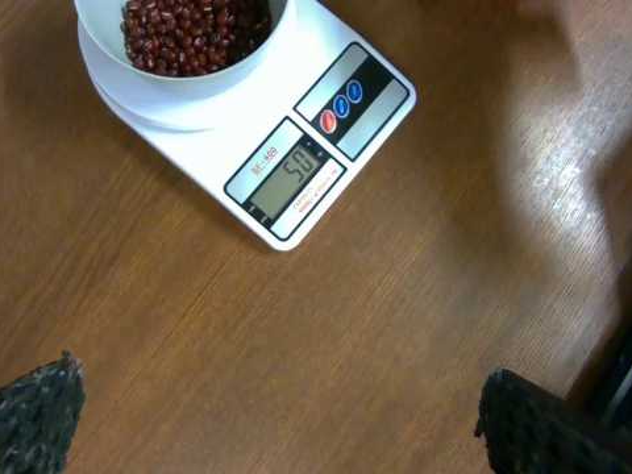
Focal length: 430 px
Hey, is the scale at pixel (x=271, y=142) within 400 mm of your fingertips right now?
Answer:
yes
